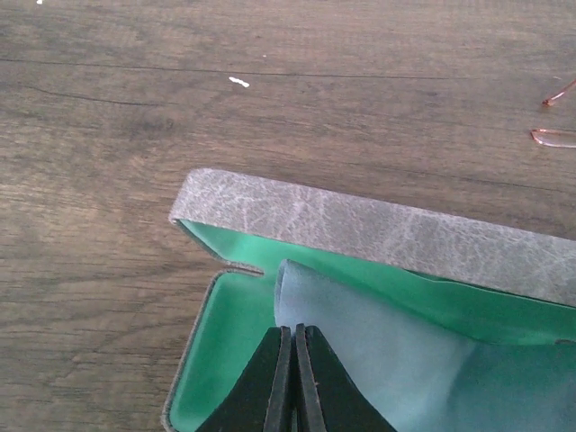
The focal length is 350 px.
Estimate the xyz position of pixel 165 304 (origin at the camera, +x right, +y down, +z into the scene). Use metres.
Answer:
(-0.059, 0.040, 0.164)

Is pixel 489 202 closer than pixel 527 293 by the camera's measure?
No

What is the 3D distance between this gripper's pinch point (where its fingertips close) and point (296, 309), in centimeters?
1.0

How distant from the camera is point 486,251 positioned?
87 mm

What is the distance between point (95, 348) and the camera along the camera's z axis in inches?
6.11

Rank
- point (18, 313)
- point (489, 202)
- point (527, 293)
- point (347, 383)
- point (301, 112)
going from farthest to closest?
point (301, 112), point (489, 202), point (18, 313), point (527, 293), point (347, 383)

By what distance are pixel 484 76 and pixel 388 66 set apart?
0.206ft

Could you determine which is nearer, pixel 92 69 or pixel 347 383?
pixel 347 383

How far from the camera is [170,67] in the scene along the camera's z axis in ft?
0.77

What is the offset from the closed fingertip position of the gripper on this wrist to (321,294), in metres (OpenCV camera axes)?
(0.008, -0.013, 0.006)

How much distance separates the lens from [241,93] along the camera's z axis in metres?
0.22

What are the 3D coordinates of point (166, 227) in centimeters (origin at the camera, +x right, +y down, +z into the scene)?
(-6.4, 0.4, 18.2)

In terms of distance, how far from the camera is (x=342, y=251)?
0.290 ft

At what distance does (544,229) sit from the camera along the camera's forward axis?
17.9 cm

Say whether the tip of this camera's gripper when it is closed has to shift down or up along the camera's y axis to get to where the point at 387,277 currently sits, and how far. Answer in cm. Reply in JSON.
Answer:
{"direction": "up", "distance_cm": 1.8}

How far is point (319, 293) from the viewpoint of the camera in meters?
0.10

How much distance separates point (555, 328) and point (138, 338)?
0.16 meters

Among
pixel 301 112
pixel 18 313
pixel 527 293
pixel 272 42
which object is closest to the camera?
pixel 527 293

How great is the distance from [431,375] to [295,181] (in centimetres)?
11.5

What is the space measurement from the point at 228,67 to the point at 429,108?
0.13 meters

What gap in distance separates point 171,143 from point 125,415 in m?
0.14

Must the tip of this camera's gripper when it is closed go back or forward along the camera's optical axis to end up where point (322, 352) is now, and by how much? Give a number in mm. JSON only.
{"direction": "back", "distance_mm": 19}

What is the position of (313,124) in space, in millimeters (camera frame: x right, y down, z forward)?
(13, -57, 212)

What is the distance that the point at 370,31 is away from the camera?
250 millimetres

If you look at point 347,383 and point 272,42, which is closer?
point 347,383

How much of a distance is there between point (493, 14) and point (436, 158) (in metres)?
0.15

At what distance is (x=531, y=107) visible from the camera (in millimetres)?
216
